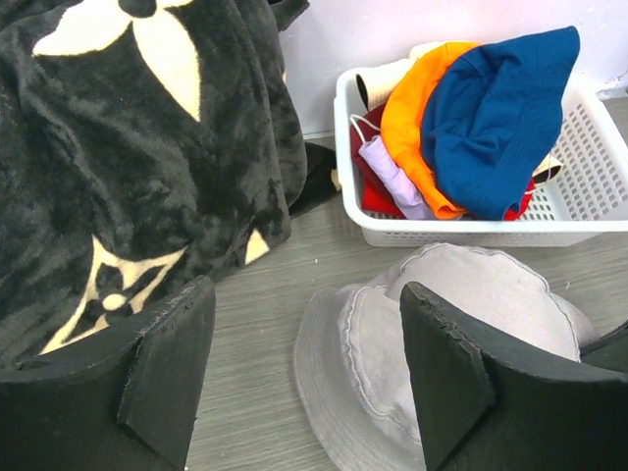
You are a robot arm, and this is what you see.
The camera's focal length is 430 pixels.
Question: How far in front of the end effector tip, along its axis, is the blue hat? Reply in plain English.
Answer: Still 351mm.

Question: So is the blue hat left of the fingers, or right of them? Reply in plain English.
Answer: right

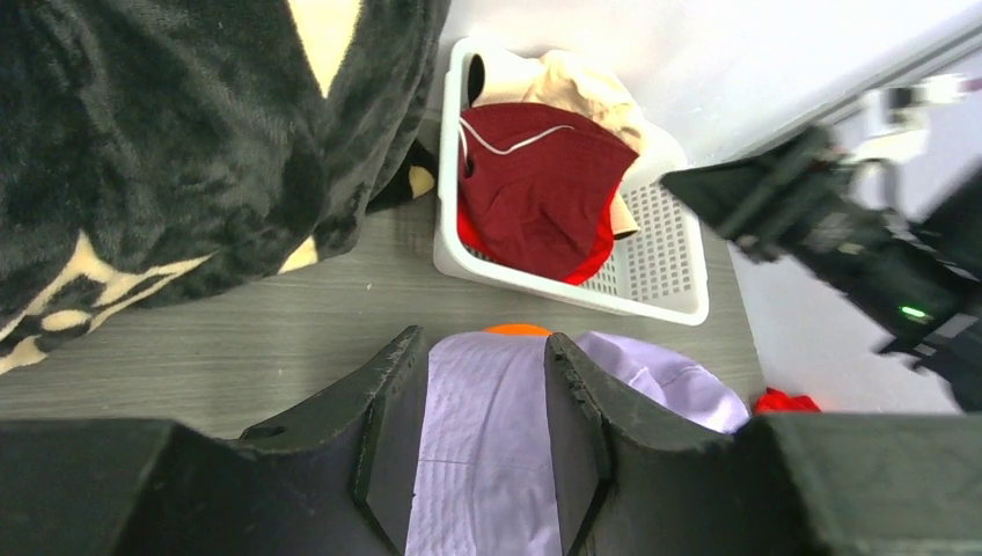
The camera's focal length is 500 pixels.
Question: How far in front of the end effector tip, along its axis, is the maroon hat? Reply in plain English.
Answer: Still 368mm.

Question: So is the maroon hat left of the fingers, or right of them? Reply in plain English.
Answer: right

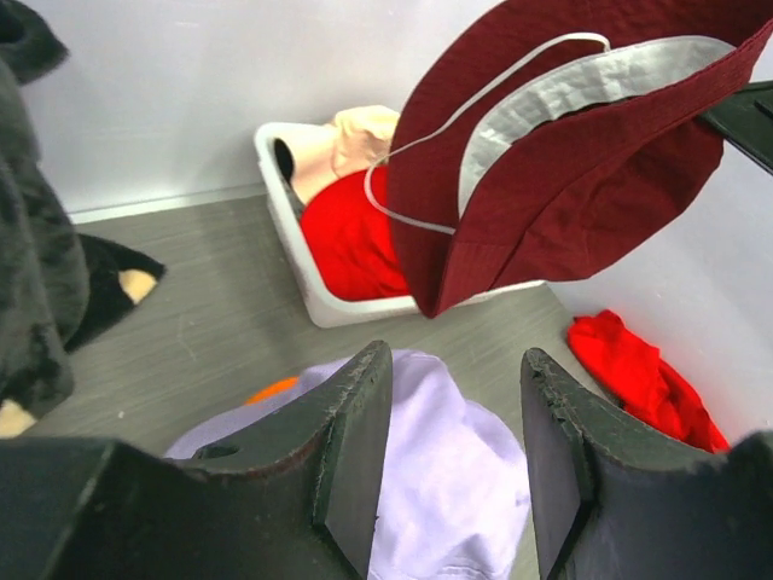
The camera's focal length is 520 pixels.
Question: How far in front of the end effector tip, along its axis, is the black blanket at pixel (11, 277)? Reply in plain English.
Answer: Still 121mm.

Question: So is the black blanket left of the fingers, or right of them? Reply in plain English.
Answer: left

